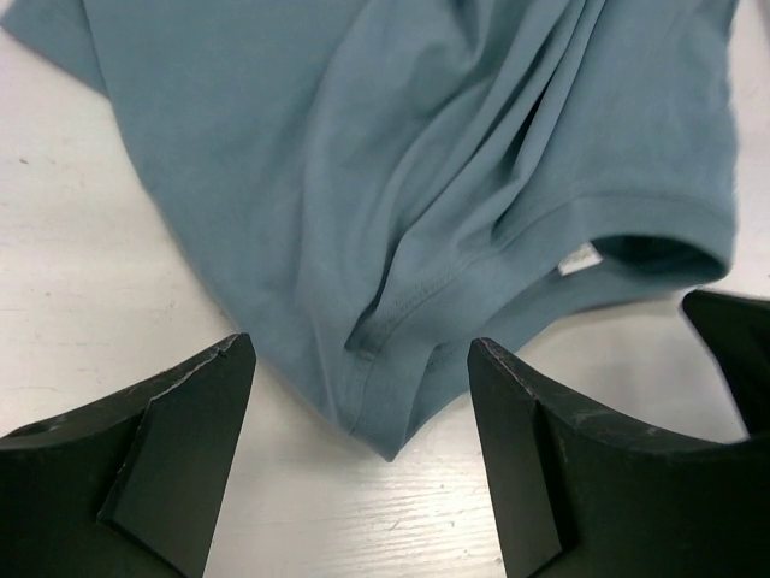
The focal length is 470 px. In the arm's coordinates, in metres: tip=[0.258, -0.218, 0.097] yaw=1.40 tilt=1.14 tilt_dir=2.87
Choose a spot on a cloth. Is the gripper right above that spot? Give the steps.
Cloth: at (375, 175)
Where the gripper would land: (342, 360)
Gap right in the picture: about 0.013 m
Gap up in the picture: about 0.082 m
Picture right, in the arm's axes = (cos(yaw), sin(yaw)) = (cos(1.40), sin(1.40)) = (0.170, 0.985)
Picture up, in the arm's axes = (-sin(yaw), cos(yaw)) = (-0.985, 0.170)
Move = gap right * picture right + gap up * picture up = 0.013 * (0.170, 0.985) + 0.082 * (-0.985, 0.170) = (-0.079, 0.027) m
New position = tip + move = (0.258, -0.218) + (-0.079, 0.027) = (0.179, -0.191) m
Distance to move = sqrt((-0.079)^2 + 0.027^2) = 0.083 m
Lined up (within 0.02 m)? 0.083 >= 0.02, so no
